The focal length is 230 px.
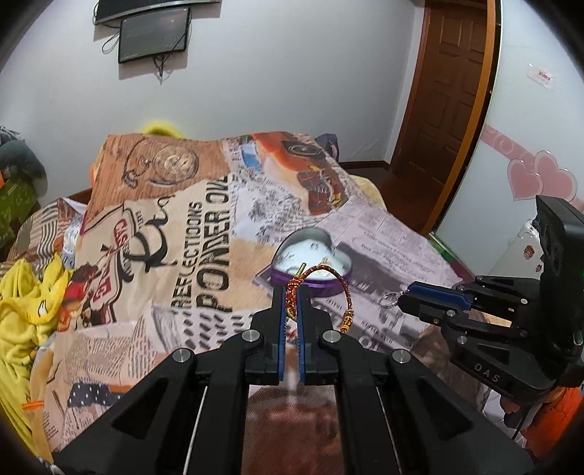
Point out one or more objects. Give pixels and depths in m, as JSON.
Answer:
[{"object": "wooden door", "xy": [445, 91], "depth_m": 1.256}, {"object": "tin", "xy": [322, 288], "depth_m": 0.257}]

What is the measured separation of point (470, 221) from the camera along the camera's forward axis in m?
0.95

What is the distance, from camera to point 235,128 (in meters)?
1.30

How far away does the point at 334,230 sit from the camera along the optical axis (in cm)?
36.9

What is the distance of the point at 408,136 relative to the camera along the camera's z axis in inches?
70.01

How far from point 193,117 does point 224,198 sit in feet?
3.60

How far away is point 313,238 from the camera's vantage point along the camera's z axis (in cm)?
32.3

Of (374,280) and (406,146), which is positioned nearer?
(374,280)

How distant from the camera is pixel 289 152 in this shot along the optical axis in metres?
0.69

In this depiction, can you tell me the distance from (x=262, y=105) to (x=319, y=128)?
19.86 inches

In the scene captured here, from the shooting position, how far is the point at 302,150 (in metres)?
0.72

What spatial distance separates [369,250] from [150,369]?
326mm

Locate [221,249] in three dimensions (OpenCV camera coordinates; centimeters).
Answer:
(-9.2, 1.7, 28.1)

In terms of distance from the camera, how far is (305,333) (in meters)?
0.08

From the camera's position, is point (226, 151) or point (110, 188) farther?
point (226, 151)

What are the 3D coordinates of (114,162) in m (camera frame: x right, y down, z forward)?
(-0.487, -0.200, 0.444)

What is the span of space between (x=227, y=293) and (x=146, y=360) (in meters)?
0.13

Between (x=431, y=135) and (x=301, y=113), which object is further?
(x=431, y=135)
